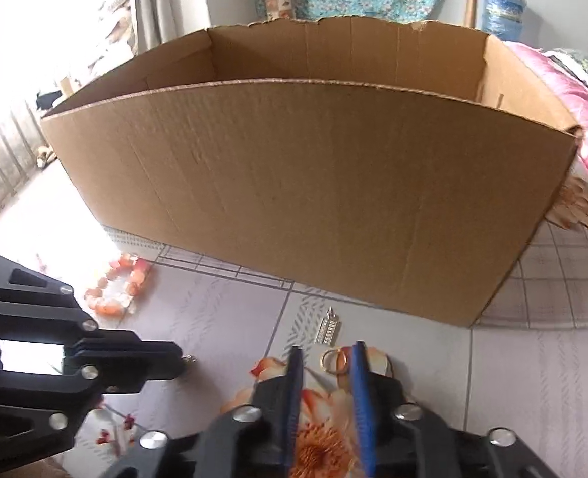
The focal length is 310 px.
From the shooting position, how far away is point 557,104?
2.55 inches

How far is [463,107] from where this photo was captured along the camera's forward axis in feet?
0.213

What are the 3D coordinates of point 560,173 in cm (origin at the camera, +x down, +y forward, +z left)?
(-2.2, 6.2, -7.3)

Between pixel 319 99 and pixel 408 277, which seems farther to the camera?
pixel 408 277

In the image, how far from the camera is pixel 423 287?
125 millimetres

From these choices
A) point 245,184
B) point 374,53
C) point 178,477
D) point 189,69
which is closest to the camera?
point 178,477

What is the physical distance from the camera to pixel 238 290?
0.171 m

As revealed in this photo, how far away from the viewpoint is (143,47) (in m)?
1.408

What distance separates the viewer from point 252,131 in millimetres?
100

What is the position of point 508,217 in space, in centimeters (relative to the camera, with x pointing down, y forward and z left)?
(-0.9, 8.1, -6.7)

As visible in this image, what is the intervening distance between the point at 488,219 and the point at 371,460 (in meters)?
0.080

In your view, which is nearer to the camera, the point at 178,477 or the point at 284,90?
the point at 178,477

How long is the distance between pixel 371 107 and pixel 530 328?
0.453 ft

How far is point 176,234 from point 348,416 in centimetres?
14.2

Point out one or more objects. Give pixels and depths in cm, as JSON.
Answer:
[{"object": "earring", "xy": [334, 350], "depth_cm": 13.9}]

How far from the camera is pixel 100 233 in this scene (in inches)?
9.14

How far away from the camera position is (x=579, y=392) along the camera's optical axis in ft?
0.285

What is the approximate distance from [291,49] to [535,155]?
0.281 meters
